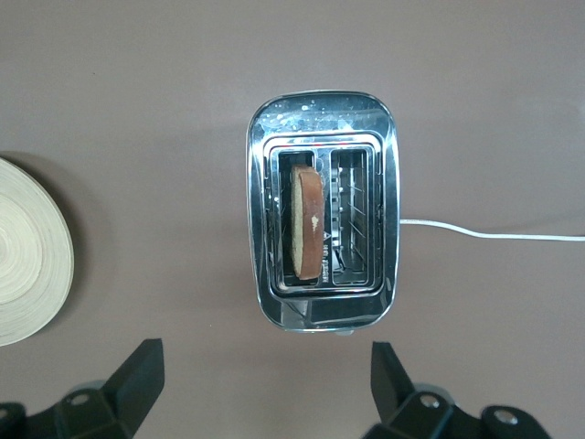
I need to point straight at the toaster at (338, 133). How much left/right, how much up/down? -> Right by 2.2 in, up by 4.9 in.
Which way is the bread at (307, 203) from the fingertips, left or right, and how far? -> Right by 0.9 in.
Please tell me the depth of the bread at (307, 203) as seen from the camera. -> About 12.0 in.
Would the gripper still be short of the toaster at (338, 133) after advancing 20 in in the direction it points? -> Nope.
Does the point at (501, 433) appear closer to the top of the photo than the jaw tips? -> Nope.
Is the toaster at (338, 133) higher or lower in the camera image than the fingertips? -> Higher.
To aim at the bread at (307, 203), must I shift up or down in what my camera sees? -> Up.
